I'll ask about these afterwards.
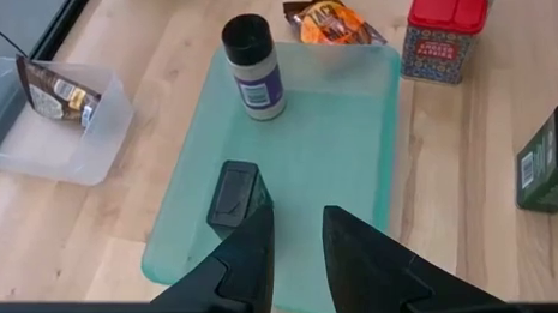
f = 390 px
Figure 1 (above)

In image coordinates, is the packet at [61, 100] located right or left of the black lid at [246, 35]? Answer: Left
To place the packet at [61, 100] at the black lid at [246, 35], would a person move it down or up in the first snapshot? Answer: Up
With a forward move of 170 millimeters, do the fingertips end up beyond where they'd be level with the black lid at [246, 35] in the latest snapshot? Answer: Nope
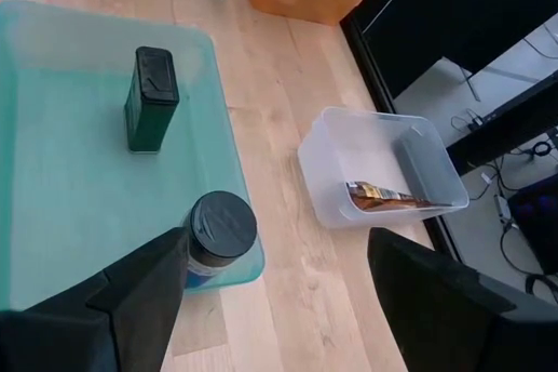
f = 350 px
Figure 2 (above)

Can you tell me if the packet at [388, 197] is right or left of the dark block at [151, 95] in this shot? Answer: Right
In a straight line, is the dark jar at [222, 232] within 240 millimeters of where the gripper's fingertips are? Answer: Yep
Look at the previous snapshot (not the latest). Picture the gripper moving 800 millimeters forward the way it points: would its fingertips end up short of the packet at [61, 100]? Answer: Nope
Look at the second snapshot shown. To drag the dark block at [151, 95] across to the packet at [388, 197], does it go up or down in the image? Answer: Down
